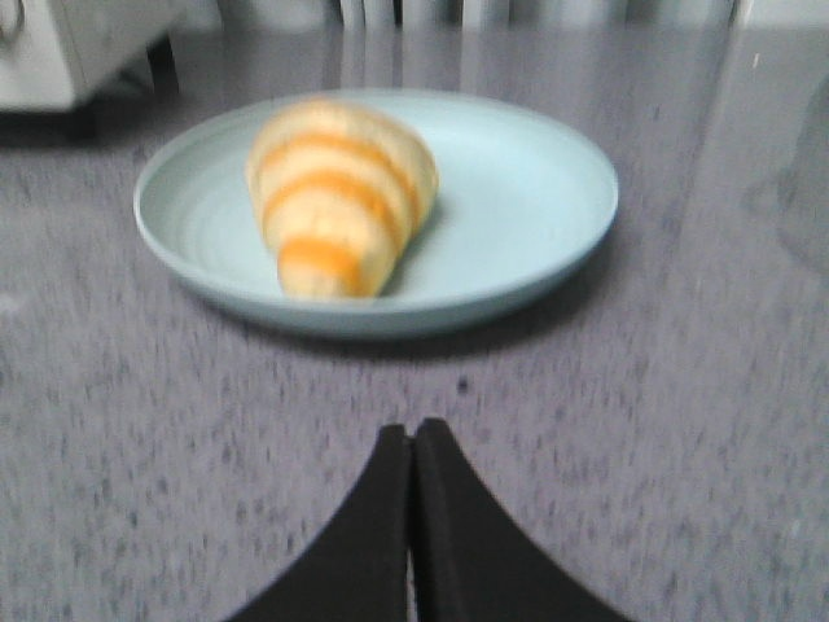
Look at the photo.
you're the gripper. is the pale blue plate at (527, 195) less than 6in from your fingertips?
No.

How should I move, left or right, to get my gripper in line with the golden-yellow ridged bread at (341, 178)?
Left.

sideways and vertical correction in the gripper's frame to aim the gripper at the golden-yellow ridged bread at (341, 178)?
2.8cm to the left, then 3.0cm up.

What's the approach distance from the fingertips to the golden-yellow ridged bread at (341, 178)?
Around 13.9cm.

